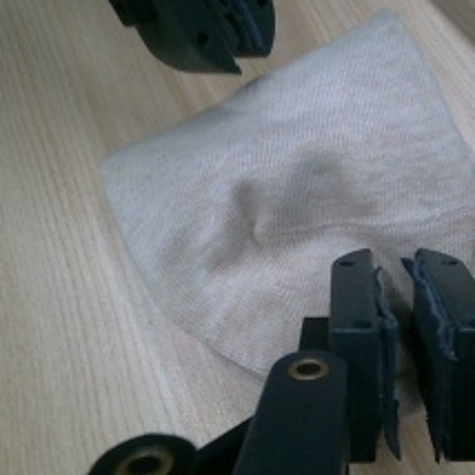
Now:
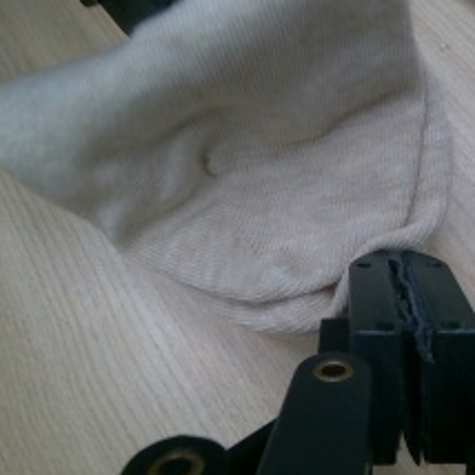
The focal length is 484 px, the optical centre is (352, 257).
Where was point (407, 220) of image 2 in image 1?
hidden
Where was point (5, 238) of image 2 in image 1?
[37, 271]
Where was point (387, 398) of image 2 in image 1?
on the gripper
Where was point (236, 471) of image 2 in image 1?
on the gripper
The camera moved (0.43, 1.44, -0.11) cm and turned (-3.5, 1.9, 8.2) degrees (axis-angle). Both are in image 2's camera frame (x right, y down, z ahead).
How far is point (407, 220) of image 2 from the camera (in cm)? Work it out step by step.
Same point in image 1: hidden, so can't triangulate
Estimated depth ≈ 9.9 cm
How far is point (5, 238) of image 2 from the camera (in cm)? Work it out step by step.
Same point in image 1: (37, 271)
Lens distortion: small
Without the rotation = (37, 271) rotated by (3.5, -1.9, -8.2) degrees = (18, 288)
Parallax in y = 288 - 238 = 50 px
Pixels from centre = 288 - 257 = 31 px
Depth = (focal length × move down - pixels from centre × move ahead) / parallax = (484 × 1.44 - 31 × (-0.11)) / 50 = (696.96 - (-3.41)) / 50 = 700.37 / 50 = 14.0 cm
